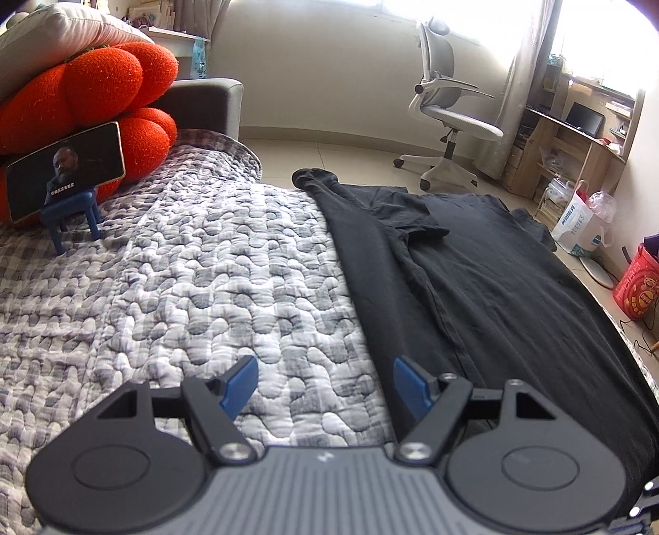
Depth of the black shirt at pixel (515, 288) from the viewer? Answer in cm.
I'd say 29.6cm.
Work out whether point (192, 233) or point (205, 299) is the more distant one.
Probably point (192, 233).
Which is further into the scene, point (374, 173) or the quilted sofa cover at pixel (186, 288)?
Point (374, 173) is further.
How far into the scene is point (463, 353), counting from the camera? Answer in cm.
The camera is 21.9cm from point (463, 353).
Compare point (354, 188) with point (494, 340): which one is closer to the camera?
Point (494, 340) sits closer.
